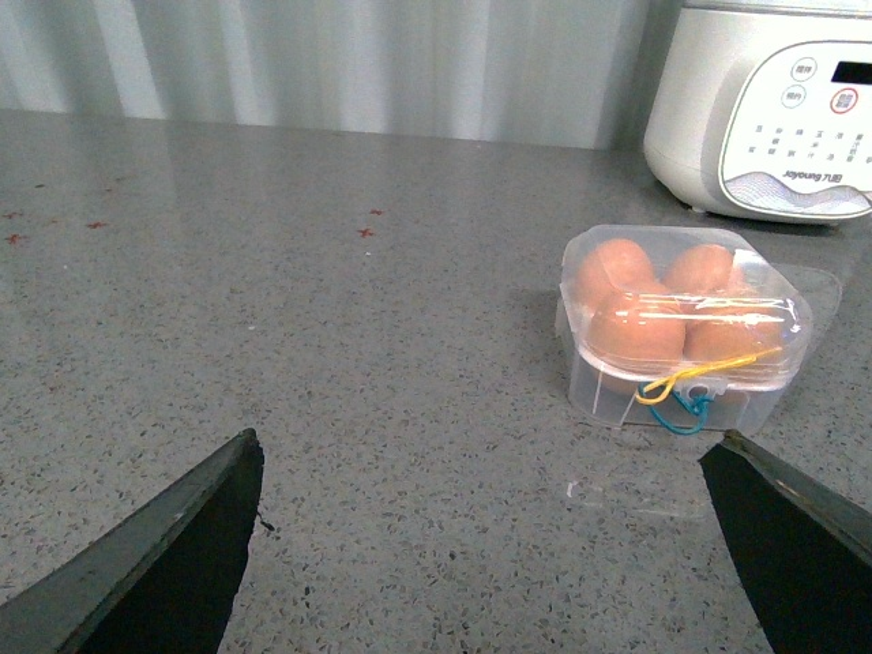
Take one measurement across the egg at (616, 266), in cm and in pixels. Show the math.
True span ≈ 4.2 cm
Edge pixels: (576, 287), (645, 253)
Apparent span = √((645 - 576)² + (287 - 253)²) = 77 px
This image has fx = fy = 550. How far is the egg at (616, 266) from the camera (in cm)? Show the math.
Distance = focal length · true span / apparent span = 550 · 4.2 / 77 = 30.0 cm
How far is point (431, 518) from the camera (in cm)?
20.9
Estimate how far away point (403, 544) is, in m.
0.20
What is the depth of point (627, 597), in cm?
18.6
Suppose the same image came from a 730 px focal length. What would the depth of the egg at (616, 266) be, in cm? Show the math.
Distance = focal length · true span / apparent span = 730 · 4.2 / 77 = 39.8 cm
